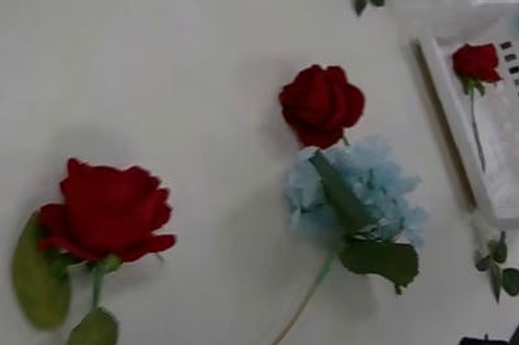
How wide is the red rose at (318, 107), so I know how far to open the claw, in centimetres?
8 cm
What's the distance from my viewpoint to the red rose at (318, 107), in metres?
0.55 m
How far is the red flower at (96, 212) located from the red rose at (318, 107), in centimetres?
29 cm
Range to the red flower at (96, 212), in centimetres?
33 cm
